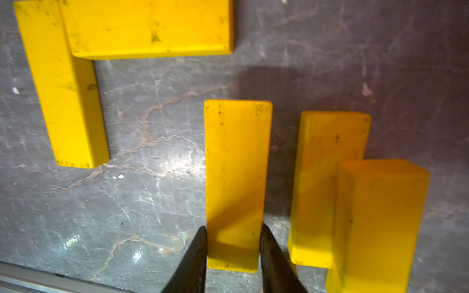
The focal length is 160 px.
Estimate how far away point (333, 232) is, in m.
0.096
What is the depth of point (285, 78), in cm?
9.4
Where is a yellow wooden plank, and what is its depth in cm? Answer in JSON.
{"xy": [113, 29], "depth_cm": 8.8}
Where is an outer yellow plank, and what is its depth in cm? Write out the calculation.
Pixel: (238, 120)
Edges: (206, 184), (265, 187)
Size in the image = √((265 − 206)² + (187 − 184)²) = 59 px
Actual size ≈ 2.9 cm
Distance from the camera = focal length × actual size / size in the image = 160 × 2.9 / 59 = 7.9 cm
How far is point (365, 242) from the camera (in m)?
0.079
